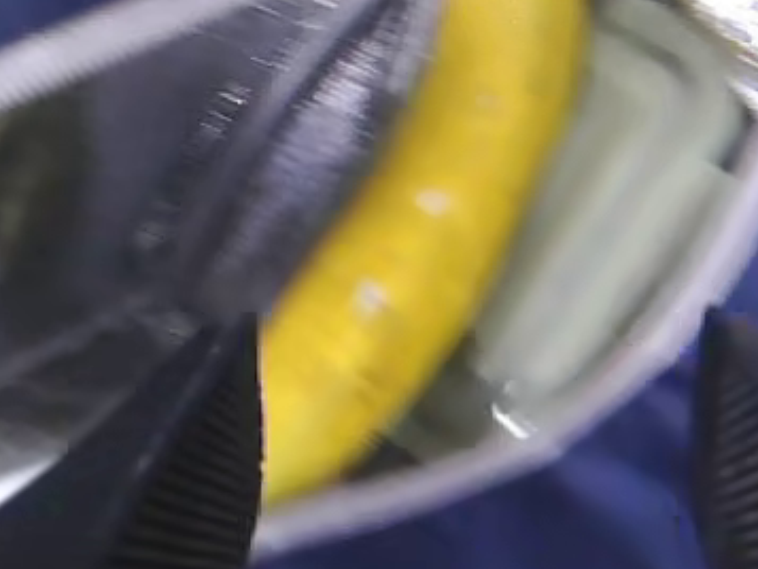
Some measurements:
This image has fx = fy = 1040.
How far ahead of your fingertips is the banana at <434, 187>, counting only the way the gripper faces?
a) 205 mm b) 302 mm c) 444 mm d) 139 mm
d
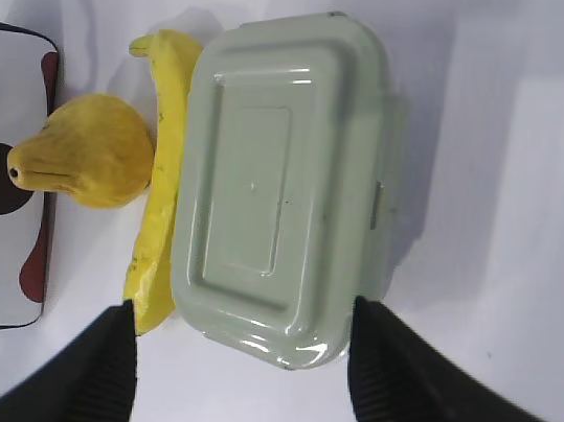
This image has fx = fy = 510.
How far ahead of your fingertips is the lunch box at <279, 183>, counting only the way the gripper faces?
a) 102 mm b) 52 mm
a
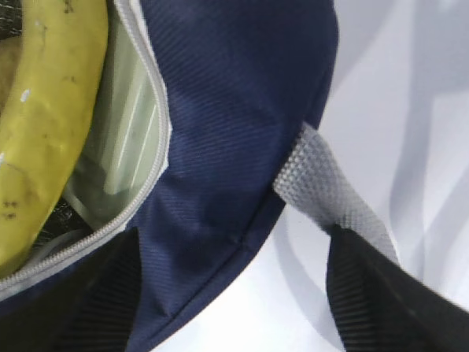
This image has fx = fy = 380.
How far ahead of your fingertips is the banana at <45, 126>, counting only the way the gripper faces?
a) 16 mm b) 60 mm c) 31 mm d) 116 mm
b
